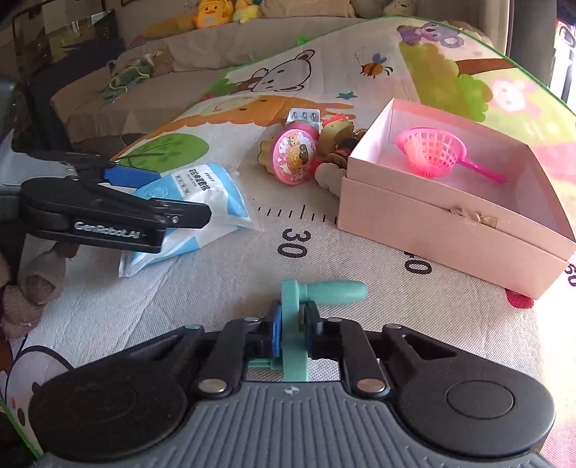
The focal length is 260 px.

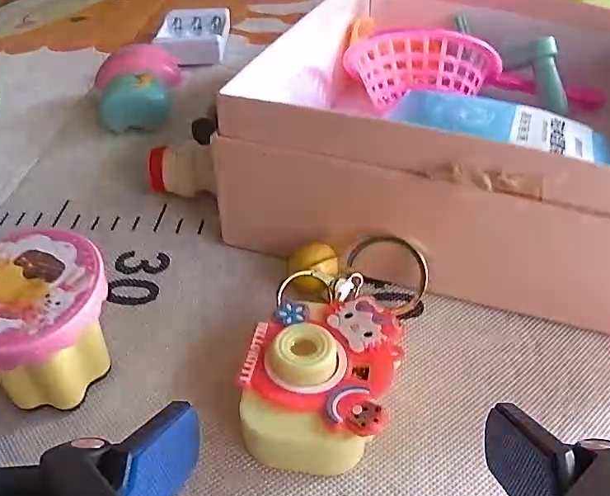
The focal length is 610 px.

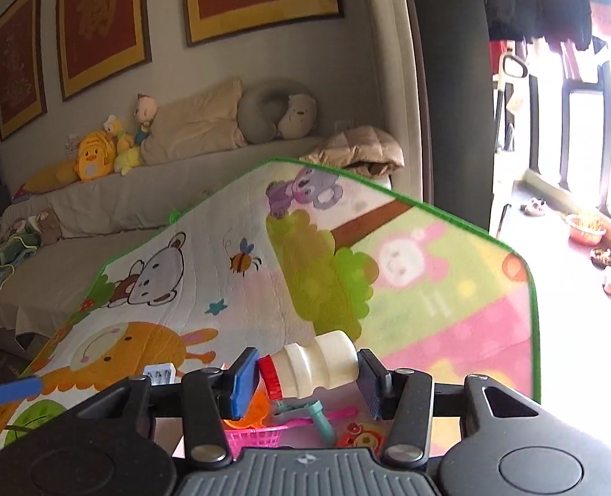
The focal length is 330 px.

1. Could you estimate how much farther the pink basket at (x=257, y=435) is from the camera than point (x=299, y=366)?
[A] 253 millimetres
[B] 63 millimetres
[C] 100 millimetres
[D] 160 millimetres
[D] 160 millimetres
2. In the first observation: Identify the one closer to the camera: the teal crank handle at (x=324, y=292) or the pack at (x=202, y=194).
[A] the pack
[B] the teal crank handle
[B] the teal crank handle
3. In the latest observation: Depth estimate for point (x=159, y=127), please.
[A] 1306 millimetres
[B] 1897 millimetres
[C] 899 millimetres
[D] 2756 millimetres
[A] 1306 millimetres
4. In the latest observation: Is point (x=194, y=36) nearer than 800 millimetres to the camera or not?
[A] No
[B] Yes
[A] No
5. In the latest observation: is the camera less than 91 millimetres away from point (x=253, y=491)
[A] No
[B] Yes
[B] Yes
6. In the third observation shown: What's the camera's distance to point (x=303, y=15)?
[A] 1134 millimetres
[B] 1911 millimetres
[A] 1134 millimetres
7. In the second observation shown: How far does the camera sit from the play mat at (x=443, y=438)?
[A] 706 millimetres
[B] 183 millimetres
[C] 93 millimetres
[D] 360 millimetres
[B] 183 millimetres
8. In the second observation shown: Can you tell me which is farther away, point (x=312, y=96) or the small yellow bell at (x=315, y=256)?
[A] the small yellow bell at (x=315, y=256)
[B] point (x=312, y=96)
[B] point (x=312, y=96)
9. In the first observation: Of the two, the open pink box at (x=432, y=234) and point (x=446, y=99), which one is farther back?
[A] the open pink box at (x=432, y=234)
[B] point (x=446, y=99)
[B] point (x=446, y=99)
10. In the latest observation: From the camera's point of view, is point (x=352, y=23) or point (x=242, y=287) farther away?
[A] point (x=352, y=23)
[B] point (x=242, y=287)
[A] point (x=352, y=23)
